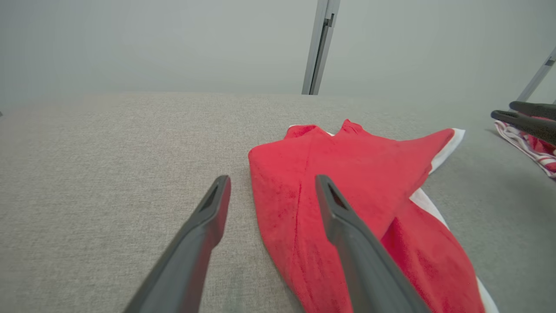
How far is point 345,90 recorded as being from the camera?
2.510 feet

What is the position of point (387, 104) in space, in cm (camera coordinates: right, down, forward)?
(23.3, -13.2, 44.2)

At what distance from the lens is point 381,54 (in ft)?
2.299

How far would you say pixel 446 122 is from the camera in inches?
16.14

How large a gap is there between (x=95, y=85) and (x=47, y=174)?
0.561 m

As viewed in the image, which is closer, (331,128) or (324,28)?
(331,128)

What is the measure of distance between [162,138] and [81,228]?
0.409 feet

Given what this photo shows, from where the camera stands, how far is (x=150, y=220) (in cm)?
16.9

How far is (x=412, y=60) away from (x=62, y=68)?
1.090 meters

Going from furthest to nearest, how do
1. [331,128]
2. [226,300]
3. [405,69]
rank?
[405,69] > [331,128] > [226,300]

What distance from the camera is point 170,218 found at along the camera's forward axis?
17.2cm

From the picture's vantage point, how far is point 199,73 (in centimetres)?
63.3

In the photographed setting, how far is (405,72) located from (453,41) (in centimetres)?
18.7

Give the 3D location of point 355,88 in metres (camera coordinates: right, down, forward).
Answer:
(0.286, -0.286, 0.767)

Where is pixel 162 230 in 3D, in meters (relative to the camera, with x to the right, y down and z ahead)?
(-0.090, 0.050, 0.164)

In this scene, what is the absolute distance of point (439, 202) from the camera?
0.738 ft

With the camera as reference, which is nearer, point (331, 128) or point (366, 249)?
point (366, 249)

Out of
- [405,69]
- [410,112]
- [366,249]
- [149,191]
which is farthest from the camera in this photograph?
[405,69]

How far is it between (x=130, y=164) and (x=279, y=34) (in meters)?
0.575

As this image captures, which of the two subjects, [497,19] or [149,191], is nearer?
[149,191]

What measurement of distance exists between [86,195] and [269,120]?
8.82 inches

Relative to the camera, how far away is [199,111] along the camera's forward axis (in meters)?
0.320

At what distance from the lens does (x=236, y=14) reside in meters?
0.559
